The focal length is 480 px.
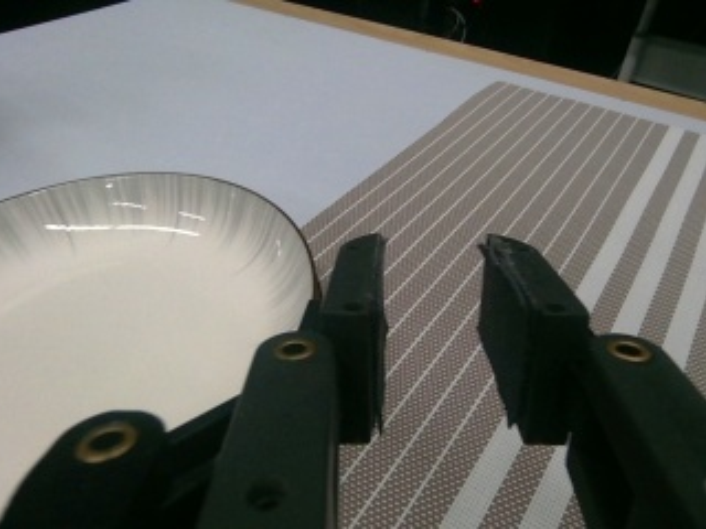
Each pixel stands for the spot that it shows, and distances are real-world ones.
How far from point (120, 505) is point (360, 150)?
315mm

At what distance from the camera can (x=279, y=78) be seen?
1.464ft

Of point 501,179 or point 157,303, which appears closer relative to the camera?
point 157,303

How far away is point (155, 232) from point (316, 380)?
0.212 m

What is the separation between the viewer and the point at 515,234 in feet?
0.883

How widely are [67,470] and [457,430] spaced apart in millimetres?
155

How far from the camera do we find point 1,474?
18.1 cm

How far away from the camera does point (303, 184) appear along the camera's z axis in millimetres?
318

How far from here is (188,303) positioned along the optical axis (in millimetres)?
234

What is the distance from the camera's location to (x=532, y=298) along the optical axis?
0.076 m

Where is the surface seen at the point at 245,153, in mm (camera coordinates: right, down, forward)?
(-75, -79, 349)

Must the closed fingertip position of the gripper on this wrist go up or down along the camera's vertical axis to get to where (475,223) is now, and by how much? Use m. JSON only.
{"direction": "up", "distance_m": 0.031}

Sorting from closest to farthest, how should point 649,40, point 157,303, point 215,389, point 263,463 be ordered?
point 263,463
point 215,389
point 157,303
point 649,40

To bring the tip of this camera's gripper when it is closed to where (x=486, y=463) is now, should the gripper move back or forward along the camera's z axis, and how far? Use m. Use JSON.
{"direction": "forward", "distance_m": 0.064}

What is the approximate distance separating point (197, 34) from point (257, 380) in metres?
0.564

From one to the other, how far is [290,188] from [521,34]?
5.380ft

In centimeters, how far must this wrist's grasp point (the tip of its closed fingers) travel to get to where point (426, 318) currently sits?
12.0

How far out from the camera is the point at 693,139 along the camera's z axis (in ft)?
1.107

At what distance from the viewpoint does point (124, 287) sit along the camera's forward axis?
0.243 m

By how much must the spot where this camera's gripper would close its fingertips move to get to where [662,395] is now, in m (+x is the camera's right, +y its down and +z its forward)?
(0.020, 0.010, -0.054)

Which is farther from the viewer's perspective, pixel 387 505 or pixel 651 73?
pixel 651 73

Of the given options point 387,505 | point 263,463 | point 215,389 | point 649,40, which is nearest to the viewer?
point 263,463

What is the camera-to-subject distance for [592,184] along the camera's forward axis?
0.987ft

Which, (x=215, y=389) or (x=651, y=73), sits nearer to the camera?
(x=215, y=389)

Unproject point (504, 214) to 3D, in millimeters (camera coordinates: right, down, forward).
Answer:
(92, -30, 283)

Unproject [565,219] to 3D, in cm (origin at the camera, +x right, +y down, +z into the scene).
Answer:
(12.8, -2.7, 27.6)

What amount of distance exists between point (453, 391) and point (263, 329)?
0.086 m
